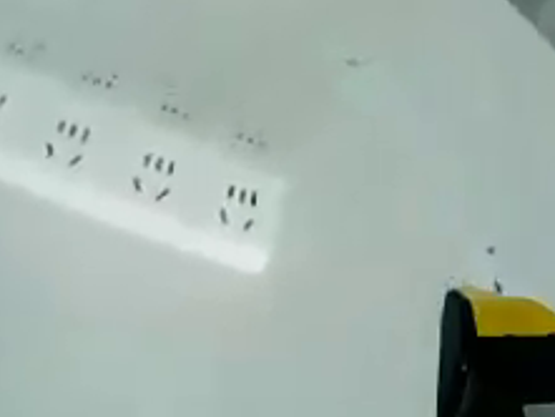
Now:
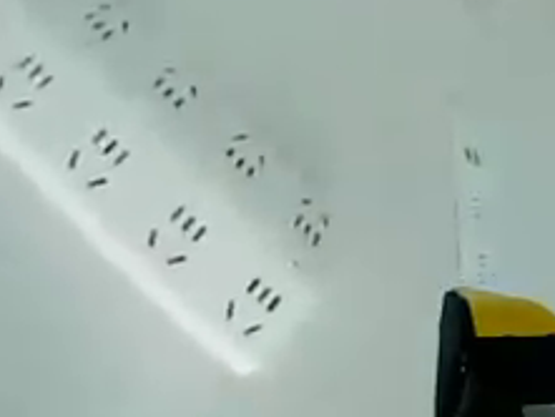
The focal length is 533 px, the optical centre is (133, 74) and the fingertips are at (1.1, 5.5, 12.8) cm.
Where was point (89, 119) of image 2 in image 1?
[48, 117]
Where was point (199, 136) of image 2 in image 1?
[137, 102]
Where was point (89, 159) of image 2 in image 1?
[61, 145]
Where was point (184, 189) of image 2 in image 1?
[144, 140]
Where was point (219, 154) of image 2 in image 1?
[157, 110]
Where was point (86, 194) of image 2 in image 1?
[69, 172]
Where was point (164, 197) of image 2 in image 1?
[132, 151]
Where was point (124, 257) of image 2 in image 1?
[117, 208]
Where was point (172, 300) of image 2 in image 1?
[170, 225]
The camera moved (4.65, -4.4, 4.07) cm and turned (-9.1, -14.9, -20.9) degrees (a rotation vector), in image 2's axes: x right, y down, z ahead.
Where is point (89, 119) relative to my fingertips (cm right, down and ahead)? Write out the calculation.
Same point in image 1: (48, 117)
Lens distortion: small
With the camera's turn undone = (48, 117) rotated by (9.1, 14.9, 20.9) degrees = (190, 26)
Shift in x = 190 - 89 = 101 px
Pixels from centre = 190 - 133 = 57 px
Depth = (focal length * move right - pixels from centre * move ahead) / shift = (533 * 4.65 - 57 * 4.07) / 101 = (2478.45 - 231.99) / 101 = 2246.46 / 101 = 22.2 cm
Right of the camera = (x - centre x) * depth / focal length = (89 - 133) * 22.2 / 533 = -1.8 cm
Down from the camera = (y - centre y) * depth / focal length = (119 - 74) * 22.2 / 533 = 1.9 cm
From the fingertips = (right, down, depth) - fingertips = (-1.8, 1.9, 22.2) - (1.1, 5.5, 12.8) = (-2.9, -3.6, 9.4) cm
Would closing now pinch that exact spot? no
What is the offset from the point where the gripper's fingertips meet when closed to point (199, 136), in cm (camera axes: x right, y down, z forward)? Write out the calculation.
Same point in image 1: (137, 102)
Lens distortion: small
With the camera's turn undone = (137, 102) rotated by (9.1, 14.9, 20.9) degrees = (281, 43)
Shift in y = 43 - 136 = -93 px
Pixels from centre = 43 - 74 = -31 px
Depth = (focal length * move down - pixels from centre * move ahead) / shift = (533 * (-4.4) - (-31) * 4.07) / (-93) = (-2345.2 - (-126.17)) / (-93) = -2219.03 / (-93) = 23.9 cm
Right of the camera = (x - centre x) * depth / focal length = (199 - 133) * 23.9 / 533 = 3.0 cm
Down from the camera = (y - centre y) * depth / focal length = (136 - 74) * 23.9 / 533 = 2.8 cm
From the fingertips = (right, down, depth) - fingertips = (3.0, 2.8, 23.9) - (1.1, 5.5, 12.8) = (1.9, -2.7, 11.1) cm
Would closing now pinch that exact spot? no
